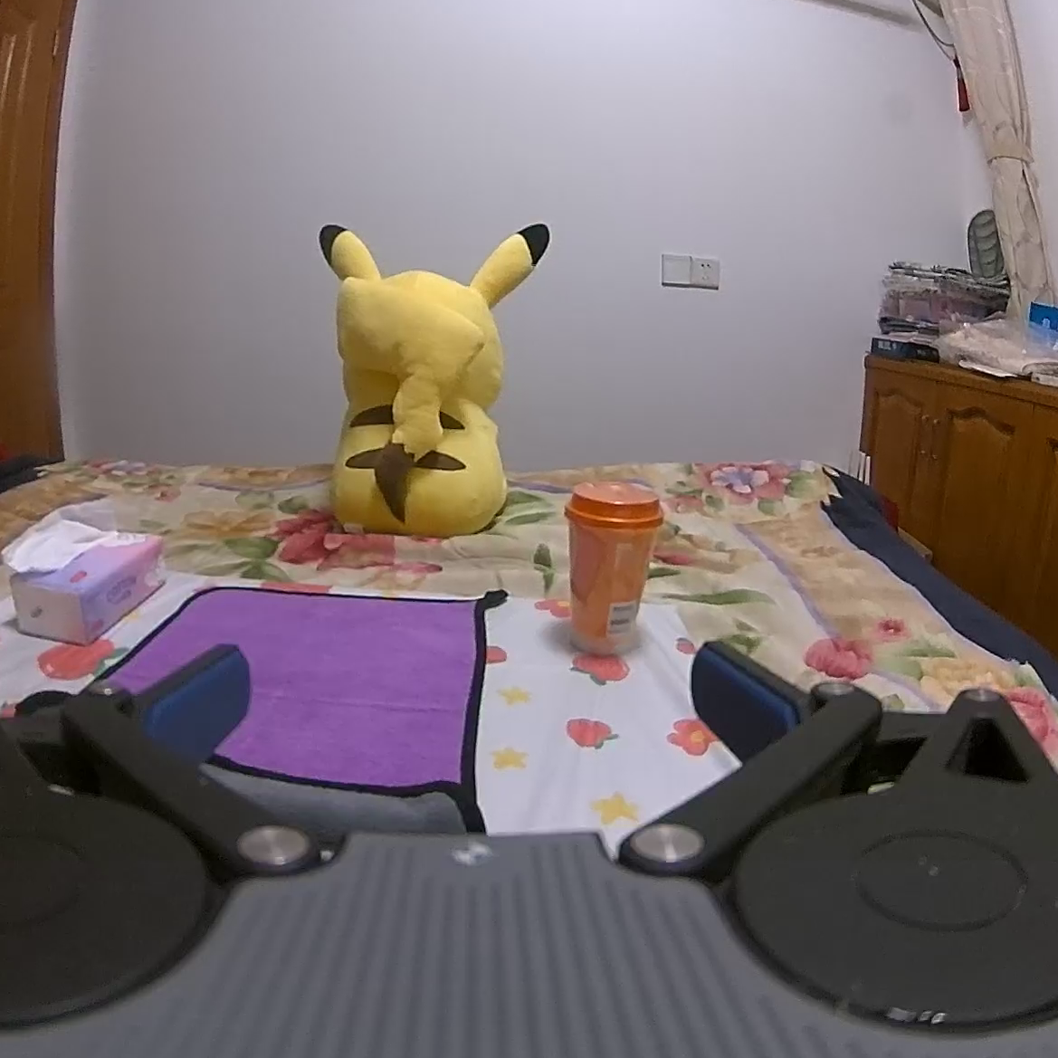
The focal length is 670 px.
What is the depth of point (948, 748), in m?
0.064
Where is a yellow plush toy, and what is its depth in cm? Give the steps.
Location: (417, 463)
Opposite edges: (434, 275), (435, 536)
Size in pixels = √((435 - 434)² + (536 - 275)²) = 261 px
Physical size ≈ 34.7 cm
Depth = focal length × physical size / size in pixels = 670 × 34.7 / 261 = 89.1 cm
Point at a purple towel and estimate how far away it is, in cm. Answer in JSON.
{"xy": [362, 688], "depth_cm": 47.2}
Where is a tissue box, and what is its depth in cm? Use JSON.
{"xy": [75, 602], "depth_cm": 48.9}
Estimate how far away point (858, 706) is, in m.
0.079
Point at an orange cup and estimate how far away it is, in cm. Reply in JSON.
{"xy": [614, 520], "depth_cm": 50.6}
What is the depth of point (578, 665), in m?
0.522
